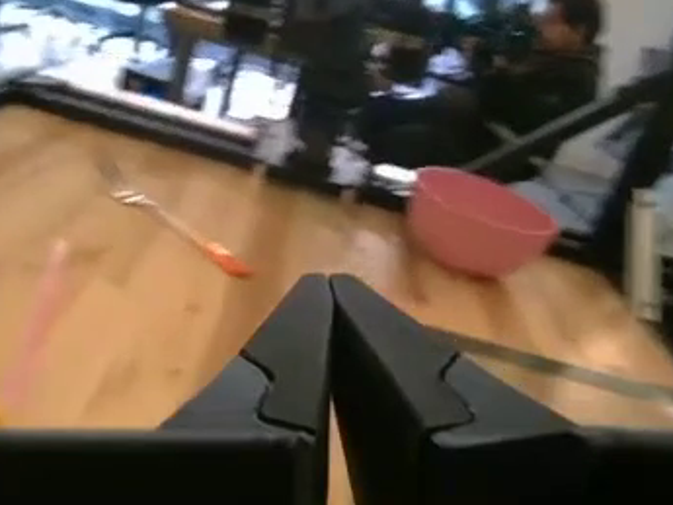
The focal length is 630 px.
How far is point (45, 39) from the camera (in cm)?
436.9
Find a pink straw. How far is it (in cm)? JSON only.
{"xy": [49, 295], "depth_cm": 42.2}
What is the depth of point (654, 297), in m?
0.666
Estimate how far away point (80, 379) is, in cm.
35.6
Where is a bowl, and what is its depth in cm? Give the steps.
Location: (478, 227)
Edges: (409, 204), (545, 249)
Size in the image = sqrt((545 - 409)^2 + (249 - 204)^2) = 143 px
True size ≈ 13.4 cm
Distance from the camera = focal length * true size / size in the image = 630 * 13.4 / 143 = 59.0 cm
